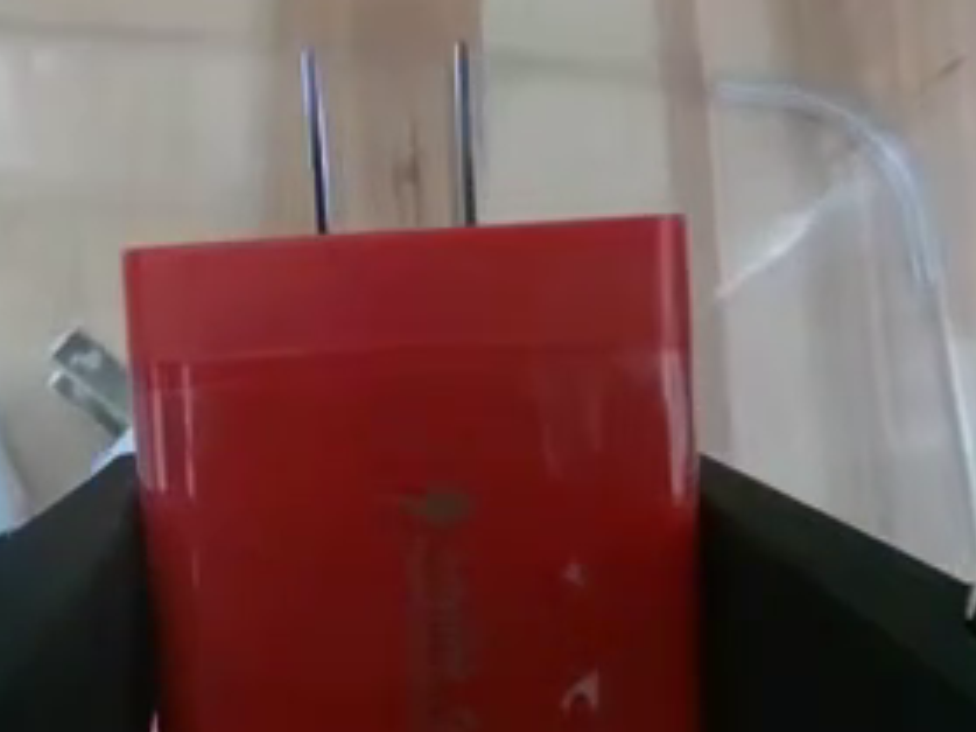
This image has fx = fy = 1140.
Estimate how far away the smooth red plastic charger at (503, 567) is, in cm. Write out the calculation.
True span ≈ 4.3 cm
Edge pixels: (153, 590), (694, 556)
Apparent span = √((694 − 153)² + (590 − 556)²) = 542 px
Distance from the camera = focal length × true span ÷ apparent span = 1140 × 4.3 ÷ 542 = 9.0 cm
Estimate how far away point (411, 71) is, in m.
0.213
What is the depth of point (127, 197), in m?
0.196
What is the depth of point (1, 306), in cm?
18.7
